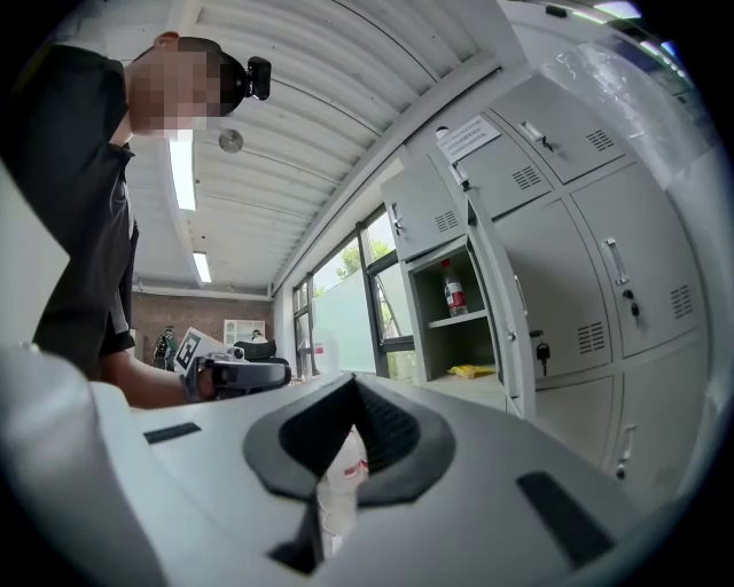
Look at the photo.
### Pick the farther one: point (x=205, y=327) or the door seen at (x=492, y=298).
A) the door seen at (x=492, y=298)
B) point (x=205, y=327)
B

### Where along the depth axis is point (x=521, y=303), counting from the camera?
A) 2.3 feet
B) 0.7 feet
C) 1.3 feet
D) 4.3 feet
B

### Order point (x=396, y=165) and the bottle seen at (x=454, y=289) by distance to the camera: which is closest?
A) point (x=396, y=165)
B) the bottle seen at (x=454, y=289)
B

